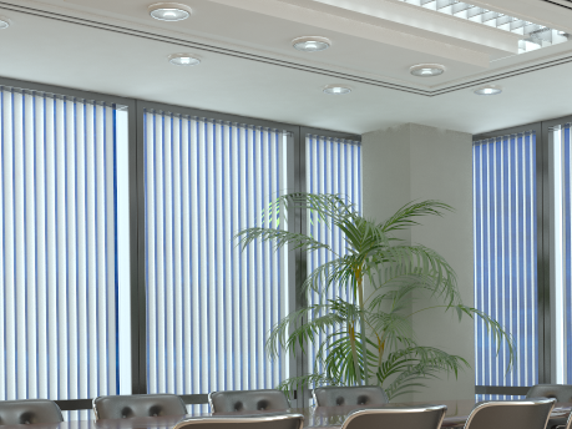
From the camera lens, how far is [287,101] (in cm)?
868

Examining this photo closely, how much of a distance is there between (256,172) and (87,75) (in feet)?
6.41

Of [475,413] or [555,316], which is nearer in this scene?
[475,413]

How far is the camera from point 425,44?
21.7ft

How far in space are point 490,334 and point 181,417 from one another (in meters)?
4.44

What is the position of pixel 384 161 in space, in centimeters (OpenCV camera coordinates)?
(86, -45, 969)

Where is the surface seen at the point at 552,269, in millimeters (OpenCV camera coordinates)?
(2261, 468, 9272)

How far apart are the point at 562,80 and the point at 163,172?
10.2 feet

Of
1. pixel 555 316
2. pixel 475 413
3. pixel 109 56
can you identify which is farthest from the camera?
pixel 555 316

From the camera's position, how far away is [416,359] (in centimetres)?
841

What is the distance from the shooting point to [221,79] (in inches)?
314

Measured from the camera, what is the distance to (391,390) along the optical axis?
867cm

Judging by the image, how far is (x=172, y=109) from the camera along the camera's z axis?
345 inches

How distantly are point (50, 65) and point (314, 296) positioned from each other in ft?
10.5

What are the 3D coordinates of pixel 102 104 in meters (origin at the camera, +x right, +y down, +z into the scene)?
(-1.37, -0.81, 8.45)

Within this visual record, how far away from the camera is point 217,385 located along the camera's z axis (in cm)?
892

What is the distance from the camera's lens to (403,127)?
9.54m

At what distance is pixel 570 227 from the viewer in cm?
931

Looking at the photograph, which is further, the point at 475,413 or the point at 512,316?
the point at 512,316

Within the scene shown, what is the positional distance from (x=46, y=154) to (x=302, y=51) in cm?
245

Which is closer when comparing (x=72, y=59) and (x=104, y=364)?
(x=72, y=59)

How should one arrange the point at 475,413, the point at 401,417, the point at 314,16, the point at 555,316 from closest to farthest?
the point at 401,417, the point at 475,413, the point at 314,16, the point at 555,316

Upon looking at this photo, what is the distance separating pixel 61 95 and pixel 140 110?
656 mm
